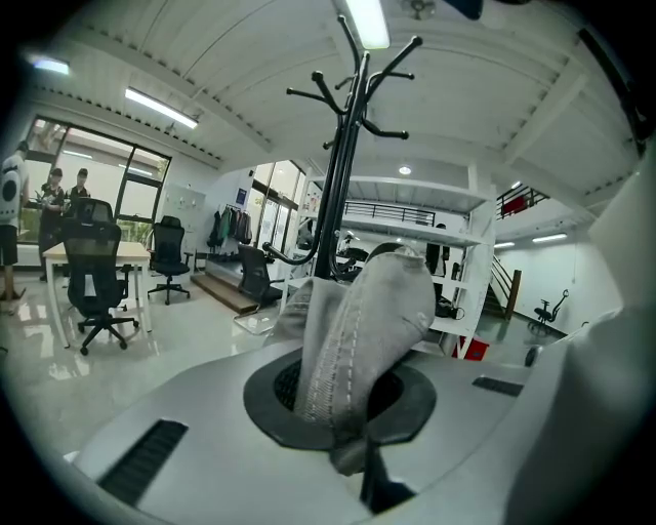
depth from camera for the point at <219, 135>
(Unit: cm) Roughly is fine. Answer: 203 cm.
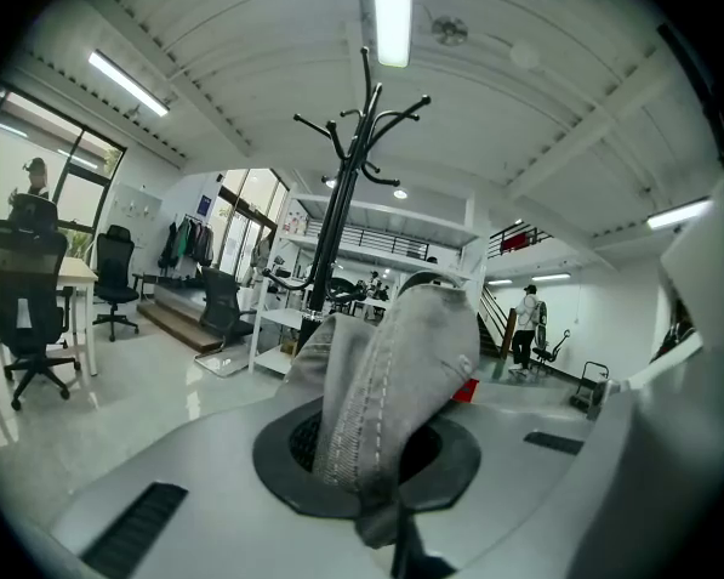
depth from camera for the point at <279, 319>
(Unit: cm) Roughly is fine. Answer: 161 cm.
